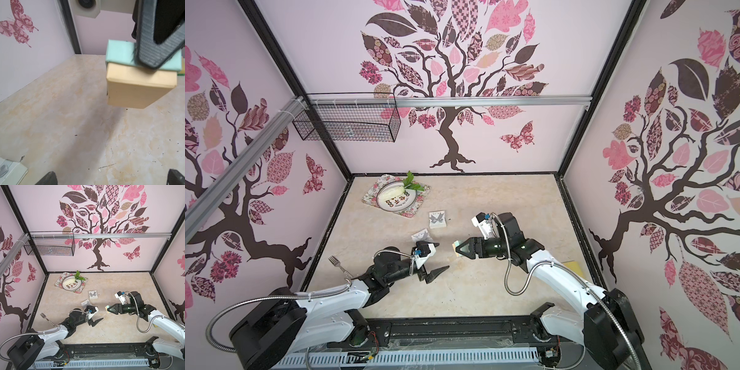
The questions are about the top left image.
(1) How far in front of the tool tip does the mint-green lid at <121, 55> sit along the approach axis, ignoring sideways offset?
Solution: 2.6cm.
